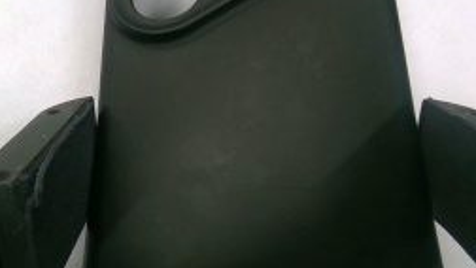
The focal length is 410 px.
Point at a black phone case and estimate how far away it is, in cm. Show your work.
Position in the image: (261, 236)
Edge pixels: (99, 117), (413, 115)
Apparent size = sqrt((413 - 99)^2 + (117 - 115)^2) = 314 px
Physical size: about 7.0 cm
Depth = focal length * physical size / apparent size = 410 * 7.0 / 314 = 9.1 cm
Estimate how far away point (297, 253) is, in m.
0.082
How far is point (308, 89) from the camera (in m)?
0.093
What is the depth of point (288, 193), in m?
0.086
